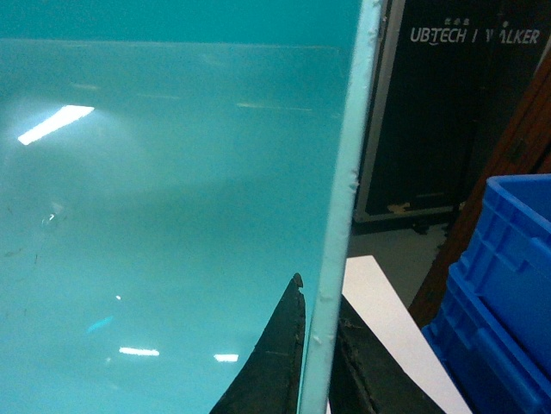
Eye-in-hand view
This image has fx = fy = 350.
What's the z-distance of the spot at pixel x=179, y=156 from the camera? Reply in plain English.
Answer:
The spot at pixel x=179, y=156 sits about 176 millimeters away.
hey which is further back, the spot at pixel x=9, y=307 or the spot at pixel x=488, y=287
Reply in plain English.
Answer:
the spot at pixel x=488, y=287
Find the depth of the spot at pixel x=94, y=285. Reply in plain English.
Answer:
174 millimeters from the camera.
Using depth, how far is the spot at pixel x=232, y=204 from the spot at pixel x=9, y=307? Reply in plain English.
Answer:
Best guess: 125 millimeters.
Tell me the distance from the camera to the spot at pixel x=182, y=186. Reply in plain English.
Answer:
Somewhere near 174 millimeters.
